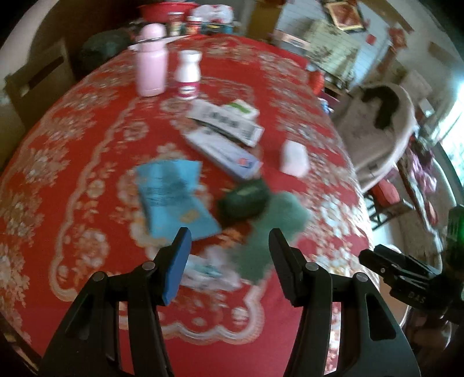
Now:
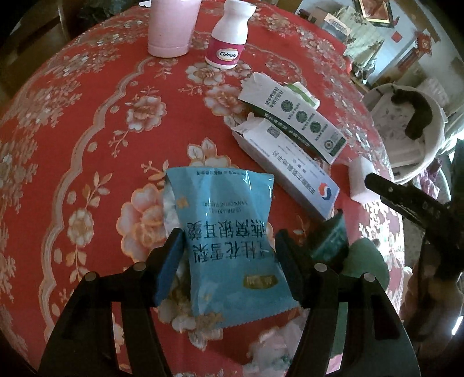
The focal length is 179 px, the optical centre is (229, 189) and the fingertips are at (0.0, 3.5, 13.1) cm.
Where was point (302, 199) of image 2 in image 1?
[227, 170]
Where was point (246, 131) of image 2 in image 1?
[189, 134]
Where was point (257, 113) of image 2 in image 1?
[200, 124]
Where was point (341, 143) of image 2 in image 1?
[255, 131]
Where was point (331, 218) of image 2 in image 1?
[252, 179]
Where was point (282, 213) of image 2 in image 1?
[214, 179]
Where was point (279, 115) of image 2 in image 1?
[211, 122]
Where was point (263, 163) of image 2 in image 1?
[200, 151]
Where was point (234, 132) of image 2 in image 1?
[183, 136]
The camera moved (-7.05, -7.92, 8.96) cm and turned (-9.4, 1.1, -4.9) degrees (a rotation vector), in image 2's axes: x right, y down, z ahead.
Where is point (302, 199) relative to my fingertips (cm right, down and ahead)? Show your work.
Match in image 1: (227, 170)
Lens distortion: small
Corrected for the turn = (227, 170) rotated by (9.4, -1.1, 4.9) degrees = (226, 139)
Disparity in x = 226 - 302 = -76 px
Pixels from centre = 226 - 229 = -3 px
Depth = (focal length * move right - pixels from centre * move ahead) / disparity = (179 * (-7.05) - (-3) * 8.96) / (-76) = (-1261.95 - (-26.88)) / (-76) = -1235.07 / (-76) = 16.3 cm
Right of the camera ~ 7.0 cm
Down from the camera ~ 1.0 cm
From the fingertips = (right, down, depth) - fingertips = (7.0, 1.0, 16.3) - (0.0, 3.5, 13.1) = (7.0, -2.5, 3.2) cm
Between the fingers? no
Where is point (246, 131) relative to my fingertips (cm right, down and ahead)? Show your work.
Match in image 1: (189, 134)
Lens distortion: small
Corrected for the turn = (189, 134) rotated by (9.4, -1.1, 4.9) degrees = (189, 96)
Disparity in x = 189 - 246 = -57 px
Pixels from centre = 189 - 229 = -40 px
Depth = (focal length * move right - pixels from centre * move ahead) / disparity = (179 * (-7.05) - (-40) * 8.96) / (-57) = (-1261.95 - (-358.4)) / (-57) = -903.55 / (-57) = 15.9 cm
Right of the camera ~ 1.6 cm
Down from the camera ~ -5.3 cm
From the fingertips = (right, down, depth) - fingertips = (1.6, -5.3, 15.9) - (0.0, 3.5, 13.1) = (1.6, -8.8, 2.8) cm
Between the fingers? no
